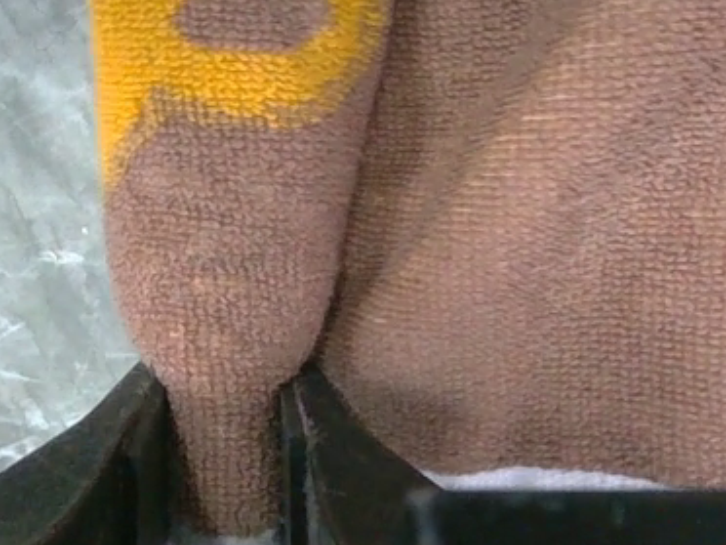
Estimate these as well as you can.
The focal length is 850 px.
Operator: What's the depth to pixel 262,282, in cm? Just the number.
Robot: 11.9
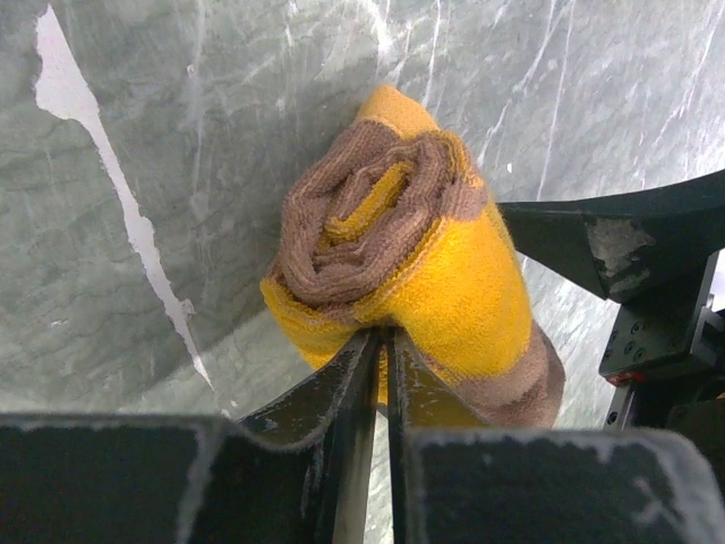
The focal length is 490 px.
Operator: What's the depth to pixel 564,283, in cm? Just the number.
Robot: 30.4
